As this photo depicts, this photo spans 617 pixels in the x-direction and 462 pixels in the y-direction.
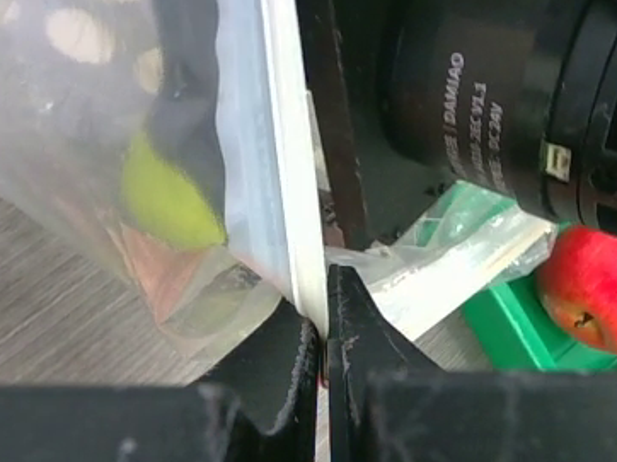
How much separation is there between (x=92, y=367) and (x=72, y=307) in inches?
1.13

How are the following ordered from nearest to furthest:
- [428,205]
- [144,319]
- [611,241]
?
1. [428,205]
2. [144,319]
3. [611,241]

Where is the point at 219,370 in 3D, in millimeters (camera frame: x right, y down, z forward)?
(-12, 18, 90)

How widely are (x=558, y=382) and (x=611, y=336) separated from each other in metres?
0.35

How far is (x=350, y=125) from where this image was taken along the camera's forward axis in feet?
0.45

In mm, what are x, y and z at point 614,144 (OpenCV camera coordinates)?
(52, -15, 111)

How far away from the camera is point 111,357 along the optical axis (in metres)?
0.32

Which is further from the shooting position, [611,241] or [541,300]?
[541,300]

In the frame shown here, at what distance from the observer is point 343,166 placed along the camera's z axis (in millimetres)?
147

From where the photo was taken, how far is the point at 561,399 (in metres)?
0.03

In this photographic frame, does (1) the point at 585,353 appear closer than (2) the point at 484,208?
No

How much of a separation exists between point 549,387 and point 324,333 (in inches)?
2.89

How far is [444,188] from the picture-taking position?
174 millimetres

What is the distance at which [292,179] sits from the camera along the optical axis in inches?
4.64

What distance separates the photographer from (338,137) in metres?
0.14

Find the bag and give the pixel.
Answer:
[79,72]

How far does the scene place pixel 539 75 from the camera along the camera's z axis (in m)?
0.11

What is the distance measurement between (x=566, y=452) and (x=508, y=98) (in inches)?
3.81
